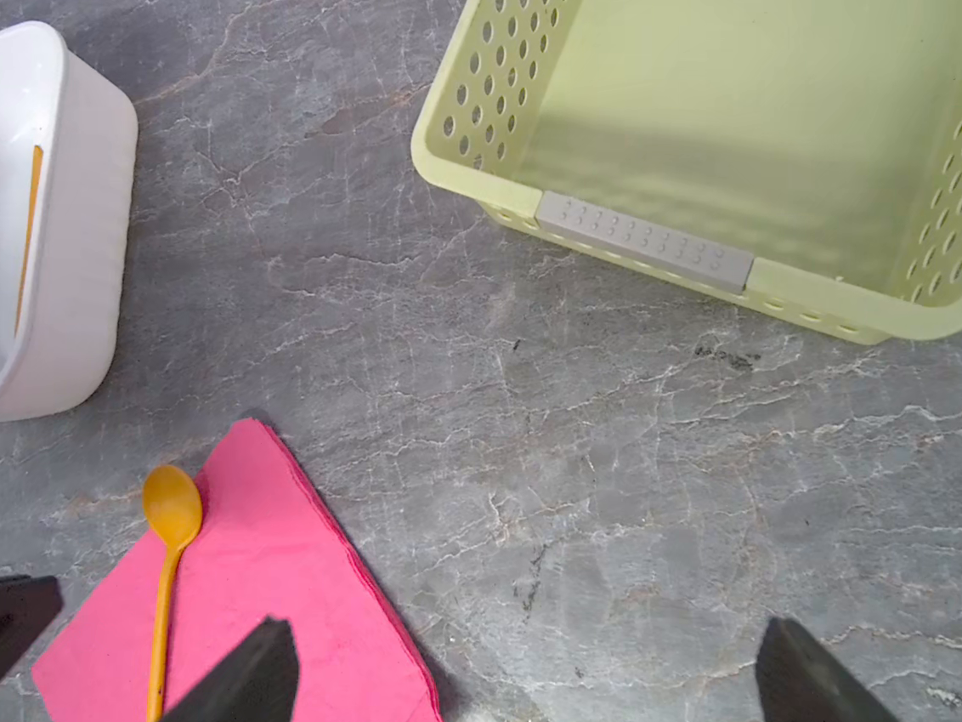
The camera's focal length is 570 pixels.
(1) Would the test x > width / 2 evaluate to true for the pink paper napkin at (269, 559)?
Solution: No
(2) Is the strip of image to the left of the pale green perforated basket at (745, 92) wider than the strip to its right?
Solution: Yes
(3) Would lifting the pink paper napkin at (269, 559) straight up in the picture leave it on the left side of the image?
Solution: Yes
